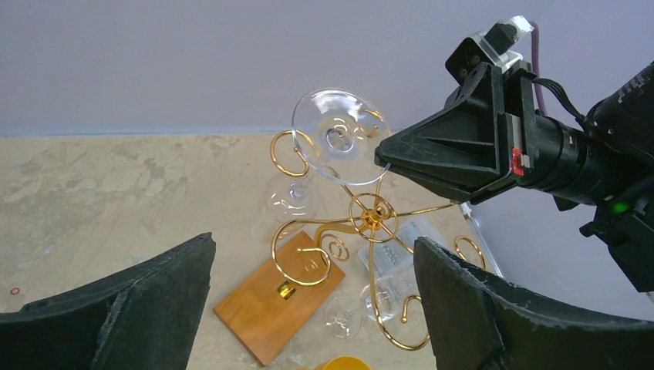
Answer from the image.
How far away from the viewer does point (x=583, y=188) sit?
approximately 25.9 cm
At what distance from the camera does point (x=317, y=271) appear?
approximately 61.2 cm
Is the distance from the camera to point (x=230, y=304) greater than the distance to point (x=174, y=119)? Yes or no?
no
From where the camera sits, does point (x=417, y=195) lie nearer than point (x=250, y=238)? Yes or no?
no
How far from point (x=174, y=119) is point (x=230, y=304)?
approximately 37.3 cm
If I'm looking through this camera, how far away is point (x=274, y=279)?
approximately 57.2 cm
